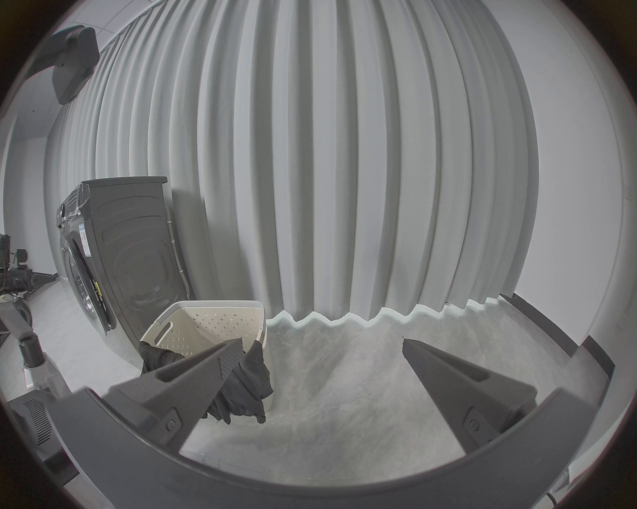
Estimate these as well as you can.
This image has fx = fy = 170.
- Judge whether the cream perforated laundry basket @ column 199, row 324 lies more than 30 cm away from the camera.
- Yes.
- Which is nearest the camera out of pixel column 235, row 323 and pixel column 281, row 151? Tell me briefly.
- The closer one is pixel column 235, row 323.
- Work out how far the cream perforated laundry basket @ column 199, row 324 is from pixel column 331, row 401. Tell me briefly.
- I'd say 57.8 cm.
